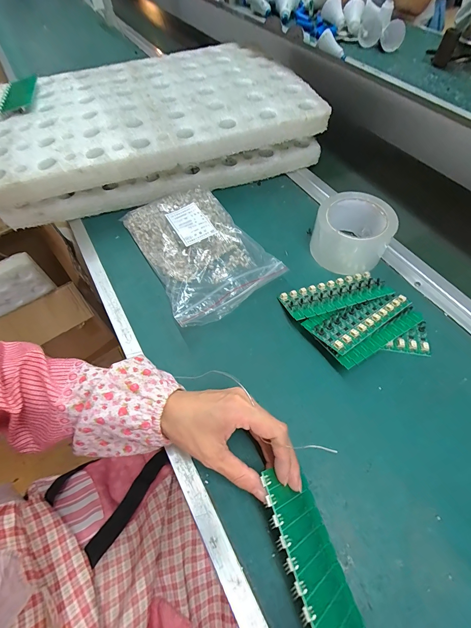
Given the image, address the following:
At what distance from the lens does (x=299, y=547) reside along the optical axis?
0.725 ft

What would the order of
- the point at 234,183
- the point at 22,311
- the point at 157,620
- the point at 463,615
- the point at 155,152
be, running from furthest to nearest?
the point at 22,311, the point at 234,183, the point at 155,152, the point at 157,620, the point at 463,615

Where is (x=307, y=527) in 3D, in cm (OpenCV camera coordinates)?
(6.0, 17.9, 23.9)

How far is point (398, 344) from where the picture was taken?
353 millimetres

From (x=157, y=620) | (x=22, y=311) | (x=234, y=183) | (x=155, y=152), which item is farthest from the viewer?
(x=22, y=311)

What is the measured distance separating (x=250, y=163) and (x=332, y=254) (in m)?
0.233

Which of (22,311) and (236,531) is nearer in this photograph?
(236,531)

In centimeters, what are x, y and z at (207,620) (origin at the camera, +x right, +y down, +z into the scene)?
(-3.4, 36.6, 34.1)

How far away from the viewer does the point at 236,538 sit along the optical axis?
25.4 cm

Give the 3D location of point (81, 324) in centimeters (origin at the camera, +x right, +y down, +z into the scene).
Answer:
(-45.2, 3.1, 83.9)

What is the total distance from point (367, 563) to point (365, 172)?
0.592m

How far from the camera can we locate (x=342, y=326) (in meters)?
0.342

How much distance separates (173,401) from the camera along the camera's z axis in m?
0.267

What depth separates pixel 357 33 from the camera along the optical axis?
92.6 centimetres

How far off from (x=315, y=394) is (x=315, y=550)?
0.142m

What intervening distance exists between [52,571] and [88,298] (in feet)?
2.783

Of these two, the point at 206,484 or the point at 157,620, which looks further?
the point at 157,620

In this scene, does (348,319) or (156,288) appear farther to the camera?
(156,288)

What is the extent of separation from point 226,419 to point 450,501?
9.11 inches

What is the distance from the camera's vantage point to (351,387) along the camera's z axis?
1.080ft

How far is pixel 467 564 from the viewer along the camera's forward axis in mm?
247

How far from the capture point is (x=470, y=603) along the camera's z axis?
0.234m

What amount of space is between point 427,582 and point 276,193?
526 millimetres
